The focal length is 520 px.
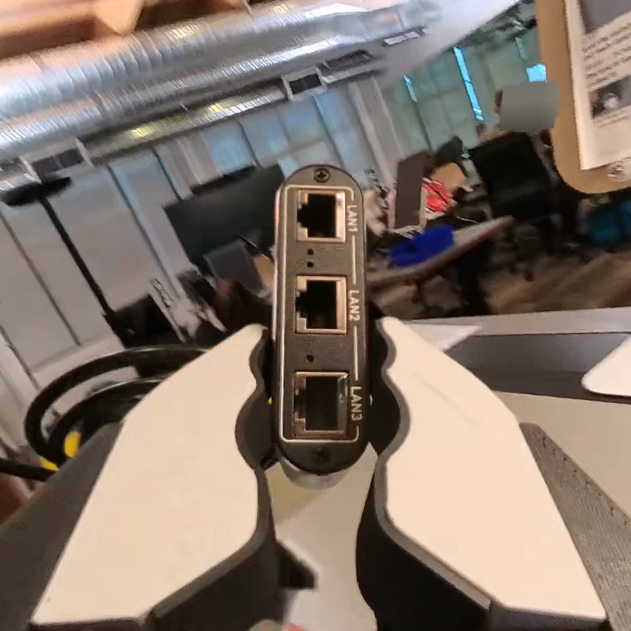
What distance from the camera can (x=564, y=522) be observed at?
0.07 meters

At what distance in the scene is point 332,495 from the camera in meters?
0.47

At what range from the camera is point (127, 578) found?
65mm

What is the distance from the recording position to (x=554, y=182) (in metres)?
3.69

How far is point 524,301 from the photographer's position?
3522 millimetres

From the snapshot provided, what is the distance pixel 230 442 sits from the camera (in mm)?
88

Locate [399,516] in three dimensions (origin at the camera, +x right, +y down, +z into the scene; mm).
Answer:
(12, 30, 73)

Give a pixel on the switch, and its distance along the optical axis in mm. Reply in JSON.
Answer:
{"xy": [318, 322], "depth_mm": 122}

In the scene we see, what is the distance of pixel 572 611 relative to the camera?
2.34 inches

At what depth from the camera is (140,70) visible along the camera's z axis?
5.02 m
